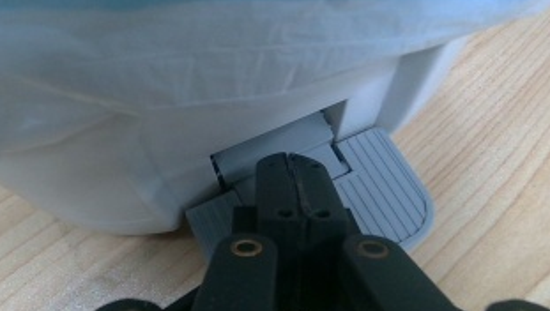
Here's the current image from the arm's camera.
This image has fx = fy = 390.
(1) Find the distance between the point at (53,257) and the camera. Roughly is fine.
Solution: Roughly 5 inches from the viewpoint.
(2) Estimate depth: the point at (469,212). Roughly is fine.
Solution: It's roughly 5 inches from the lens.
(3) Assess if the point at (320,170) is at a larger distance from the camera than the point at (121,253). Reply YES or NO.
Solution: NO
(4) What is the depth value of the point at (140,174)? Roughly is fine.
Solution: Maybe 3 inches.
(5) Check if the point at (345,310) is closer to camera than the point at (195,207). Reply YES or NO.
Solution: YES
